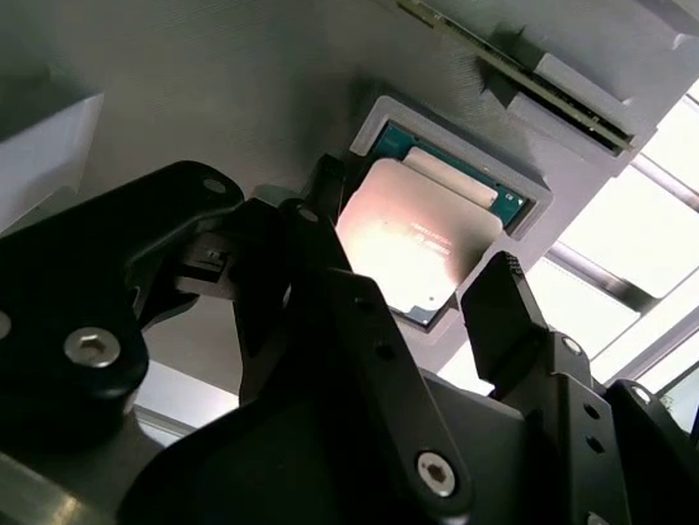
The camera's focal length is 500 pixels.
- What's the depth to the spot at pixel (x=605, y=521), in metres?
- About 0.068 metres
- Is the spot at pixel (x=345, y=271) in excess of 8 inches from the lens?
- No
